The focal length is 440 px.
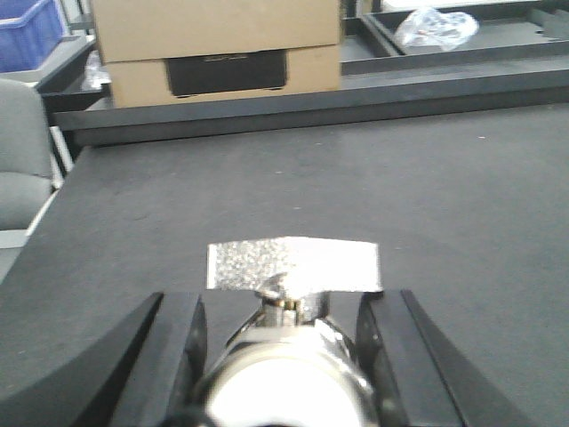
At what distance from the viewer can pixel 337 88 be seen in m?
0.946

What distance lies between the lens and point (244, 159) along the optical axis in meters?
0.870

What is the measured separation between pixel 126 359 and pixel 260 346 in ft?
0.089

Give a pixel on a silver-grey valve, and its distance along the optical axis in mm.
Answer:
(284,368), 89 mm

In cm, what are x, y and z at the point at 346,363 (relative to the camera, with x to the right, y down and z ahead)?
(1.5, 3.5, 9.2)

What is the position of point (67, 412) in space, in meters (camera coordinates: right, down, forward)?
(-0.033, 0.034, 0.070)

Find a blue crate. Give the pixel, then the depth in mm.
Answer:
(27, 36), 1367 mm

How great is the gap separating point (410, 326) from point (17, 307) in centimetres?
62.9

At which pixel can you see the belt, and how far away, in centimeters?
[444, 197], 72.5 centimeters

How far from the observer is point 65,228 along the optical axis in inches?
28.88

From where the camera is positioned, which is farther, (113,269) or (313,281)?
(113,269)

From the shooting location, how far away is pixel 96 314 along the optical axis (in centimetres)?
56.7

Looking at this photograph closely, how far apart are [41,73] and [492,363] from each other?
1419 mm

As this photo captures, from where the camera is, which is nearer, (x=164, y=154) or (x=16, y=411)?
(x=16, y=411)

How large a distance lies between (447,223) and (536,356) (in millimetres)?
235

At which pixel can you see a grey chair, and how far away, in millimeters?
[22, 151], 1210 millimeters

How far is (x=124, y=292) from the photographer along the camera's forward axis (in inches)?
23.46

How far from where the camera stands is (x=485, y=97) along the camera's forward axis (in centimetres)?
96.1

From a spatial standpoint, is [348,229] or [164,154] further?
[164,154]

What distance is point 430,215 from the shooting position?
0.686 meters

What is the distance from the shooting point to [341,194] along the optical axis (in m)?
0.751
